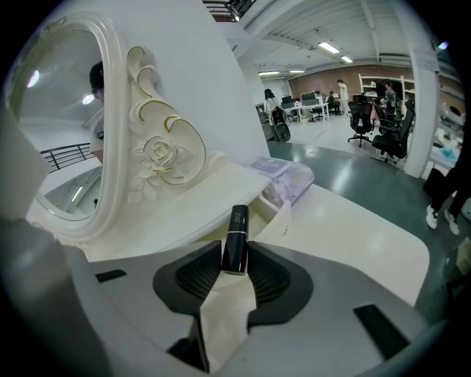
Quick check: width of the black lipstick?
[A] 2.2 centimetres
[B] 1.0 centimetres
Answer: A
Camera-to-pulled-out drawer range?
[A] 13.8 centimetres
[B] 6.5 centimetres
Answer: A
